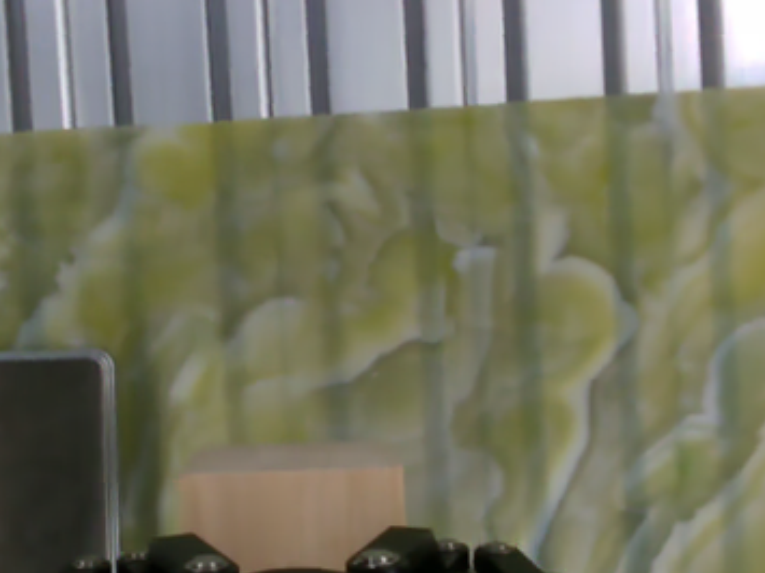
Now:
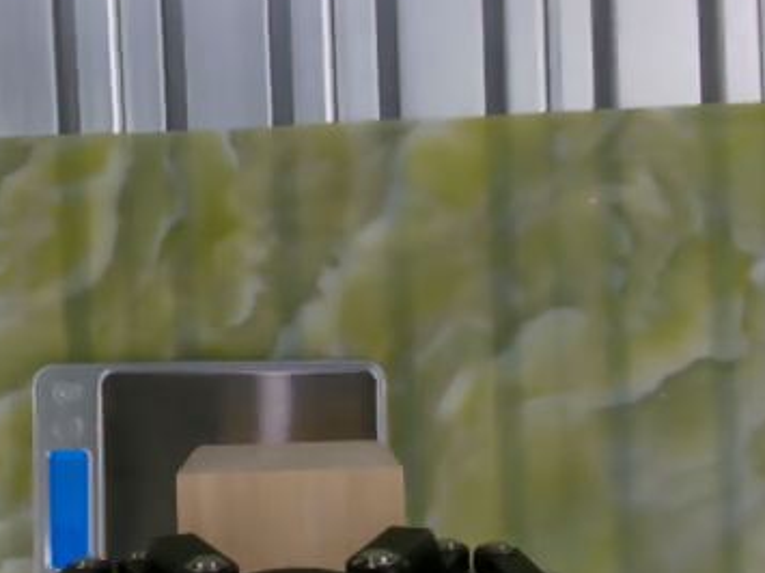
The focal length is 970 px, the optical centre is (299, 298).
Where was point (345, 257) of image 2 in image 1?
[81, 254]
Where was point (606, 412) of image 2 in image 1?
[324, 391]
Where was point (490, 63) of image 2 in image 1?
[213, 72]
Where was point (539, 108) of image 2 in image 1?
[261, 114]
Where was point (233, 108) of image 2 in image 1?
out of view
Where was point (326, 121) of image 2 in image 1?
[63, 126]
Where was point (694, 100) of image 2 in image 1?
[401, 104]
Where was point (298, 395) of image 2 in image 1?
[28, 382]
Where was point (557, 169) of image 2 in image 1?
[275, 169]
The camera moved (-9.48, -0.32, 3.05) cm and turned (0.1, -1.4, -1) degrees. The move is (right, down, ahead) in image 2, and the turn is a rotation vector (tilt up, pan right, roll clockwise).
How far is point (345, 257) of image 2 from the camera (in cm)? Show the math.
Match in image 1: (81, 254)
Lens distortion: small
Corrected for the turn = (81, 254) rotated by (-0.1, 1.4, 1) degrees = (107, 252)
Shift in x = 107 - 345 = -238 px
Pixels from centre = 107 - 299 = -192 px
Depth = (focal length * move right - pixels from centre * move ahead) / shift = (970 * (-9.48) - (-192) * 3.05) / (-238) = (-9195.6 - (-585.6)) / (-238) = -8610 / (-238) = 36.2 cm
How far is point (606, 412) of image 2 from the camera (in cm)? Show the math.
Match in image 1: (324, 391)
Lens distortion: small
Corrected for the turn = (324, 391) rotated by (-0.1, 1.4, 1) degrees = (346, 393)
Shift in x = 346 - 606 = -260 px
Pixels from centre = 346 - 299 = 47 px
Depth = (focal length * move right - pixels from centre * move ahead) / shift = (970 * (-9.48) - 47 * 3.05) / (-260) = (-9195.6 - 143.35) / (-260) = -9338.95 / (-260) = 35.9 cm
